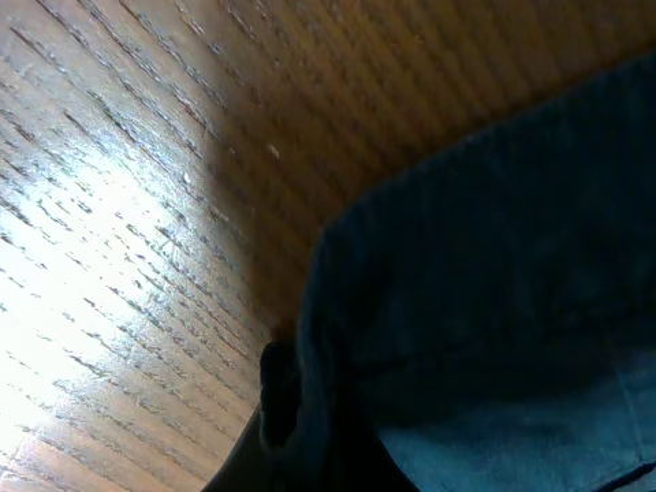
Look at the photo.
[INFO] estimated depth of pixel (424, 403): 3.7 in.
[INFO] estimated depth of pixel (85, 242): 2.9 in.
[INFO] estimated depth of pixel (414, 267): 3.2 in.
